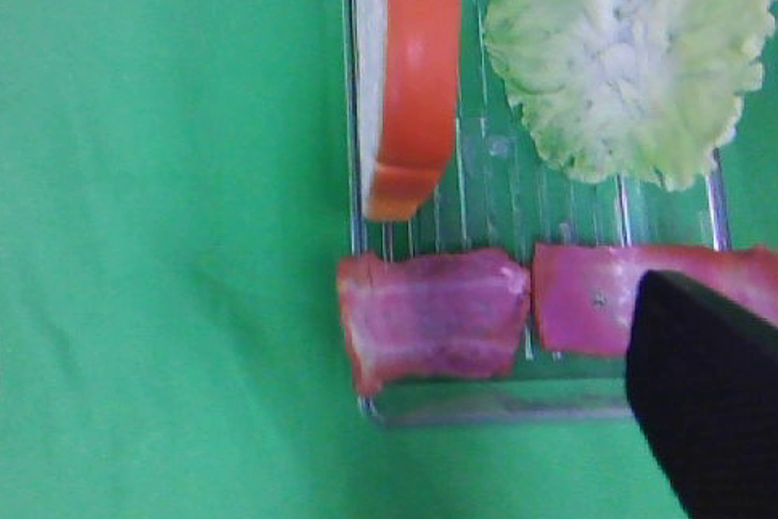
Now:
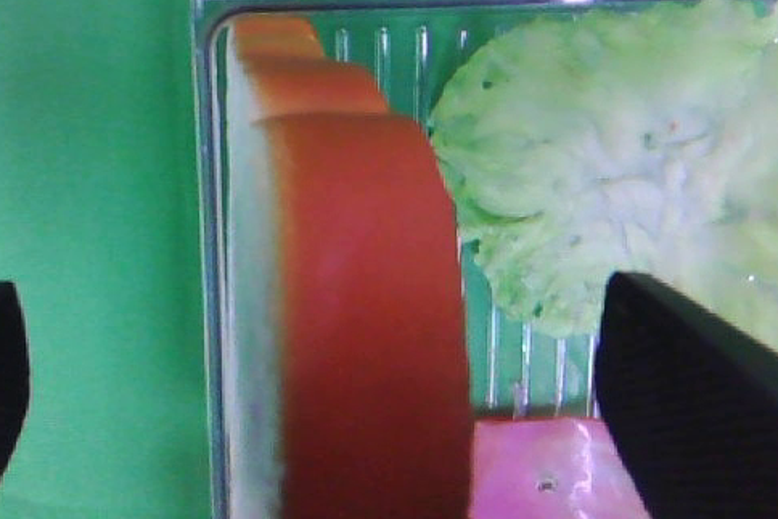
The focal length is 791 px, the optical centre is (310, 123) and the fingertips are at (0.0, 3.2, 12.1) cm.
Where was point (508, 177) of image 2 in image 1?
[537, 61]
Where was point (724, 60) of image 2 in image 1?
out of view
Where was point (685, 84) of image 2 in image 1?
out of view
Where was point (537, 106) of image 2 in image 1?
[546, 4]
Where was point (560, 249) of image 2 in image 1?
[580, 114]
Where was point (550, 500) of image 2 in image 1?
[601, 314]
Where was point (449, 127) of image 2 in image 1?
[494, 31]
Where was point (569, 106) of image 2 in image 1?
[565, 0]
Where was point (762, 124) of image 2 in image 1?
out of view
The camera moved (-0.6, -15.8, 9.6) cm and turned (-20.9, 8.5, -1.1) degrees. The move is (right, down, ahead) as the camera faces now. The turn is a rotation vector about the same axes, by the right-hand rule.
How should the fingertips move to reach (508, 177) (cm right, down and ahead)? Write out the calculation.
In image 1: (537, 61)
Lens distortion: small
Corrected for the turn = (537, 61) rotated by (20.9, -8.5, 1.1) degrees = (433, -241)
Disparity in y = -241 - 177 = -418 px
Pixels from centre = -241 - 123 = -364 px
Depth = (focal length * move down - pixels from centre * move ahead) / disparity = (791 * (-15.8) - (-364) * 9.6) / (-418) = (-12497.8 - (-3494.4)) / (-418) = -9003.4 / (-418) = 21.5 cm
Right of the camera = (x - centre x) * depth / focal length = (508 - 310) * 21.5 / 791 = 5.4 cm
Down from the camera = (y - centre y) * depth / focal length = (177 - 123) * 21.5 / 791 = 1.5 cm
Offset = (right, down, depth) - fingertips = (5.4, 1.5, 21.5) - (0.0, 3.2, 12.1) = (5.4, -1.7, 9.4) cm
Between the fingers? no
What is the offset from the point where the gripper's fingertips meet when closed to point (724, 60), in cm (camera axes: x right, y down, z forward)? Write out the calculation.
In image 1: out of view, so can't triangulate
Depth by eye ≈ 17.4 cm
Right of the camera = (x - centre x) * depth / focal length = (724 - 310) * 17.4 / 791 = 9.1 cm
Down from the camera = (y - centre y) * depth / focal length = (60 - 123) * 17.4 / 791 = -1.4 cm
Offset = (right, down, depth) - fingertips = (9.1, -1.4, 17.4) - (0.0, 3.2, 12.1) = (9.1, -4.6, 5.3) cm
Between the fingers? no
